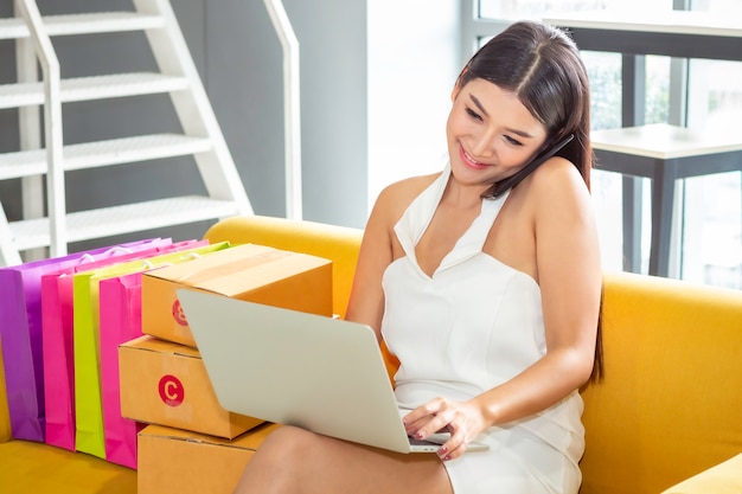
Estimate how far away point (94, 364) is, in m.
3.297
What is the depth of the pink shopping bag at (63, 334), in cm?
333.1
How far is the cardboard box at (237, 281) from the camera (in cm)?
313.5
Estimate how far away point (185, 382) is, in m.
3.102
